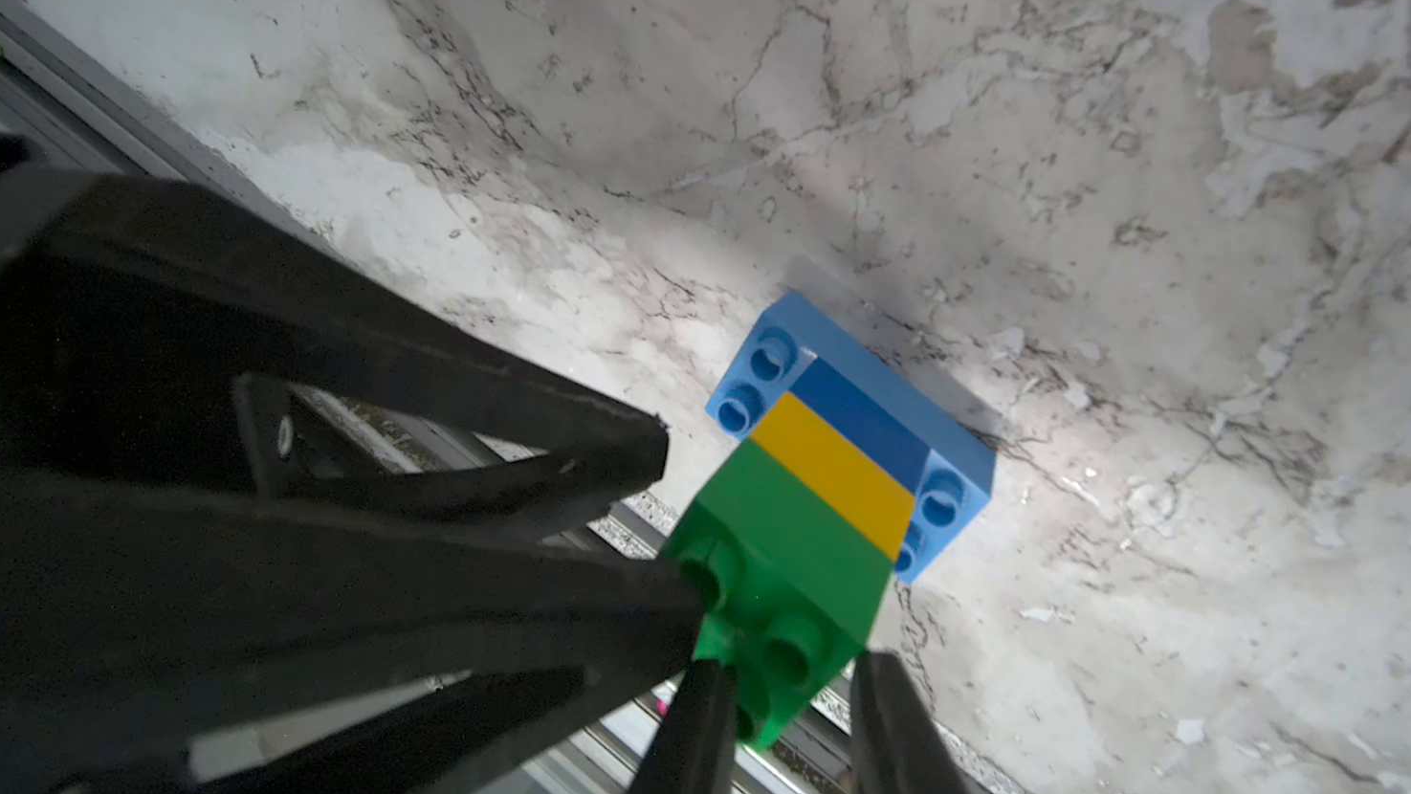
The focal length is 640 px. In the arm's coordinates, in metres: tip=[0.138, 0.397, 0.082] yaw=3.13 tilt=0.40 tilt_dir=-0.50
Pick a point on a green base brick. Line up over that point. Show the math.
Green base brick: at (782, 564)
Going straight down, the gripper lands at: (780, 699)
Gap right in the picture ≈ -0.001 m
Gap up in the picture ≈ 0.018 m
Picture right, in the arm's axes = (cos(yaw), sin(yaw)) = (cos(3.13), sin(3.13)) = (-1.000, 0.012)
Picture up, in the arm's axes = (-sin(yaw), cos(yaw)) = (-0.012, -1.000)
Move = gap right × picture right + gap up × picture up = -0.001 × (-1.000, 0.012) + 0.018 × (-0.012, -1.000) = (0.001, -0.018) m
New position = tip + move = (0.138, 0.397) + (0.001, -0.018) = (0.139, 0.379) m
Distance to move = √(0.001² + (-0.018)²) = 0.018 m
Lined up to begin with (within 0.02 m)? 0.018 < 0.02, so yes
